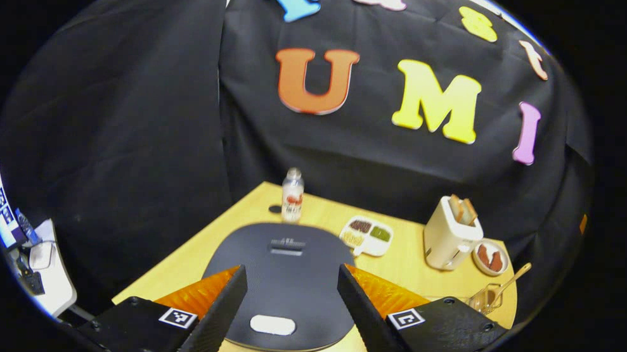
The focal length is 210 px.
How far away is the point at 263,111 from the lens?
0.726m

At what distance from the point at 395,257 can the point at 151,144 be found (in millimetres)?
932

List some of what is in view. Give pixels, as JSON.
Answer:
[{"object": "closed rice cooker", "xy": [284, 283]}]

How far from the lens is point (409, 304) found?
79mm

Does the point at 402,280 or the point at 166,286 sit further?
the point at 402,280

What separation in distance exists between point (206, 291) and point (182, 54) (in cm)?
84.6

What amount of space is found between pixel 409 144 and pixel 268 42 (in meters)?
0.686

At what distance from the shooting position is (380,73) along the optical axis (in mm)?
582

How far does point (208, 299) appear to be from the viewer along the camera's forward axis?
81mm

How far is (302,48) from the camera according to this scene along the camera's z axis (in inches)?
23.47

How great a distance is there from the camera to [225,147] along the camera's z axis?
832 mm

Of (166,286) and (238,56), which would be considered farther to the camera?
(238,56)

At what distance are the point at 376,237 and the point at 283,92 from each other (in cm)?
64.4

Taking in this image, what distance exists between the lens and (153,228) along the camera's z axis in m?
0.666

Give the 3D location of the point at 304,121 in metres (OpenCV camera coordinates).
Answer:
(-0.030, -0.228, 0.716)

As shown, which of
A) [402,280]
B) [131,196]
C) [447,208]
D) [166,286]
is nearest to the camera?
[166,286]

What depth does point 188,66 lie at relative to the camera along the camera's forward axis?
1.810 ft

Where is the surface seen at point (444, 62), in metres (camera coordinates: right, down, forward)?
(0.469, -0.457, 0.487)
